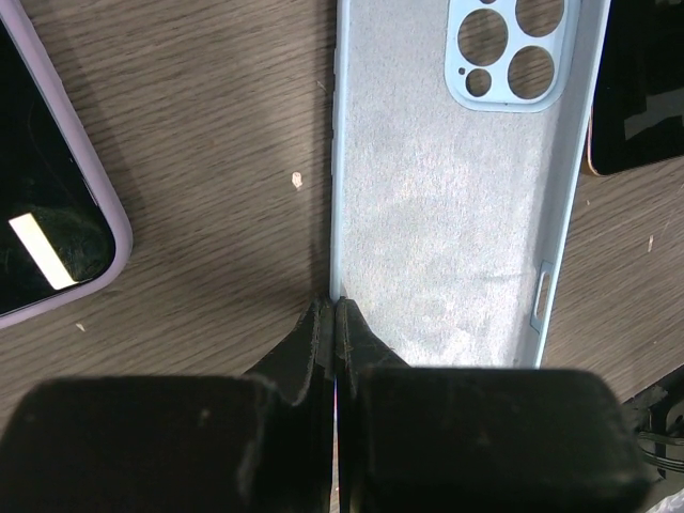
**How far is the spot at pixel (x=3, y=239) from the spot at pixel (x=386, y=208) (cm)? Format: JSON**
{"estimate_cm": 11.2}

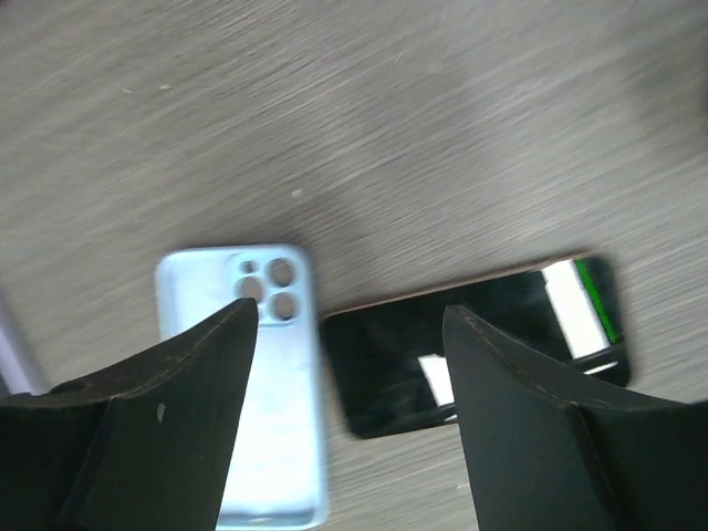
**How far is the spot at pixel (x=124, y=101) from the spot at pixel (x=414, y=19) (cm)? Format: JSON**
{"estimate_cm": 16.0}

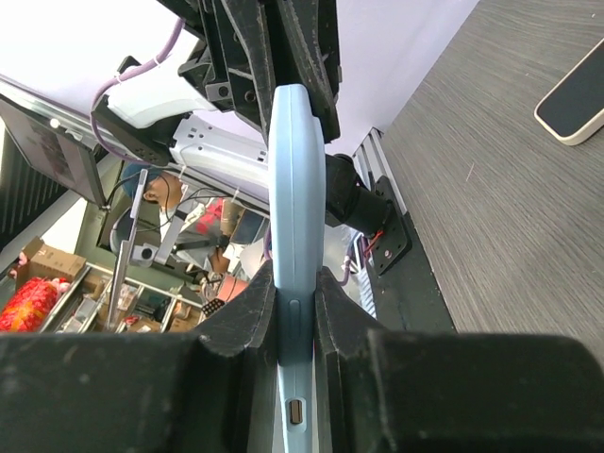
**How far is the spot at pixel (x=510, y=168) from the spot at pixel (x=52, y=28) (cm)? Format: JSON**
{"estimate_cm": 82.0}

